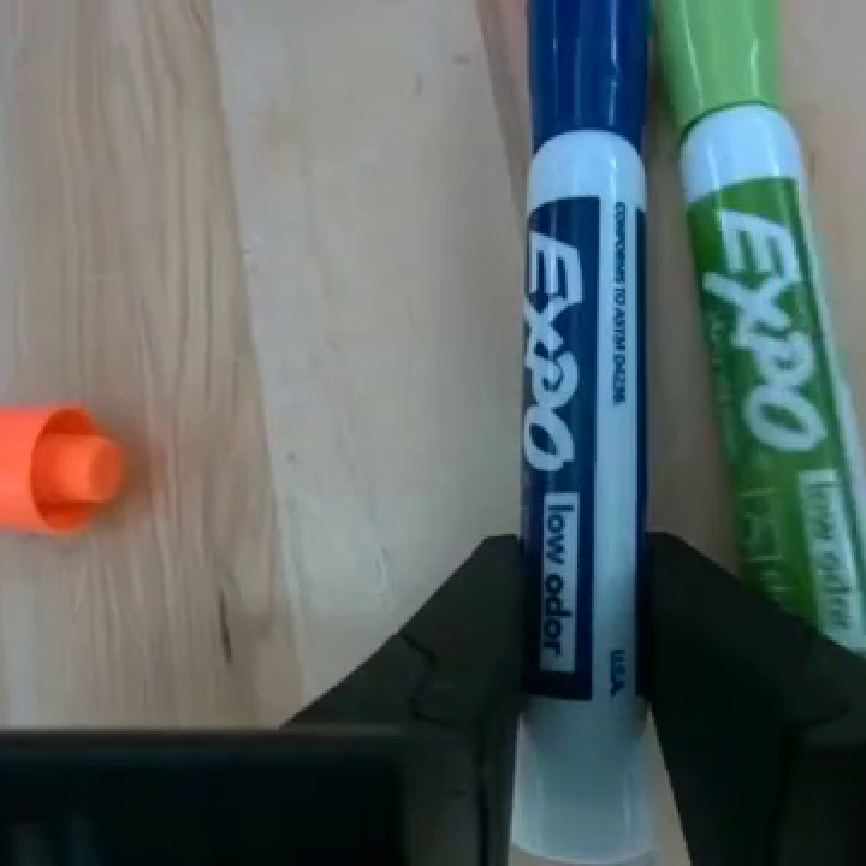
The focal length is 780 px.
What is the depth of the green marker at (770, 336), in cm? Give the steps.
Real size ~ 1.6 cm
Endpoints: (711, 348), (832, 325)
Apparent size = sqrt((832 - 711)**2 + (348 - 325)**2) = 123 px
Distance from the camera = focal length * real size / apparent size = 780 * 1.6 / 123 = 10.1 cm
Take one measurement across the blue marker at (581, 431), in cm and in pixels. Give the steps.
Real size ~ 1.5 cm
Endpoints: (523, 431), (643, 431)
Apparent size = 643 - 523 = 120 px
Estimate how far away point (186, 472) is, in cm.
11.8
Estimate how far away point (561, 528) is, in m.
0.093
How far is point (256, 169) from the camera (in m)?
0.125
